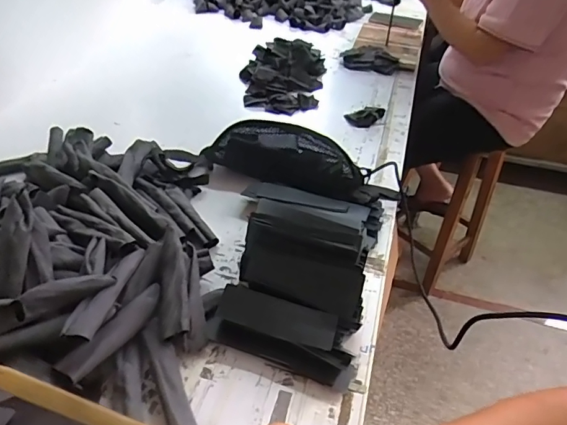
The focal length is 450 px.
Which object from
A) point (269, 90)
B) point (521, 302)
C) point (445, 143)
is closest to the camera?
point (269, 90)

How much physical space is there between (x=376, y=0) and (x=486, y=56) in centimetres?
64.7

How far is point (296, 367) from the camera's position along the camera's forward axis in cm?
55.5

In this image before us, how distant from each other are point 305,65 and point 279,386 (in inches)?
32.20

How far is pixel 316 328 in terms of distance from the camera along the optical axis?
556 mm

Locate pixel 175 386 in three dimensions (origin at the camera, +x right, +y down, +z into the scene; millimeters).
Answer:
(-124, 201, 512)

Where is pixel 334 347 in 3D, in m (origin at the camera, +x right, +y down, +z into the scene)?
(0.063, 0.167, 0.558)

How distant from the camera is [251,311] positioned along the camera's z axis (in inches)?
22.36

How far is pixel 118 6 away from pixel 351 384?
113.8 cm

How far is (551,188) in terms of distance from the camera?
2058mm

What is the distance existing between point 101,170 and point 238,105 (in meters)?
0.431

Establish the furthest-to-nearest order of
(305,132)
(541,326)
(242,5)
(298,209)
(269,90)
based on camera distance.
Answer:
(541,326)
(242,5)
(269,90)
(305,132)
(298,209)

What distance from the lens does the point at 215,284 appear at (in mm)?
655

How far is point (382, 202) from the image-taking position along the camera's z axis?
831 millimetres

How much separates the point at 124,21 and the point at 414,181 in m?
1.106

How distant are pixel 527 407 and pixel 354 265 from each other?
0.248 m

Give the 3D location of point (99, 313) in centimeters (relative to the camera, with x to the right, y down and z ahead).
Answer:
(-21.5, 11.8, 51.6)

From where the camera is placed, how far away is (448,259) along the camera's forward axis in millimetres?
1758

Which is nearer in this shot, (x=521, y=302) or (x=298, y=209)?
(x=298, y=209)

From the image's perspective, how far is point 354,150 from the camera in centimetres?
93.8

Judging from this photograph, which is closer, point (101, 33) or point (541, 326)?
point (101, 33)

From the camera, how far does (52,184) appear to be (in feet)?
2.299

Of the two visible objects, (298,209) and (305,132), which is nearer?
(298,209)
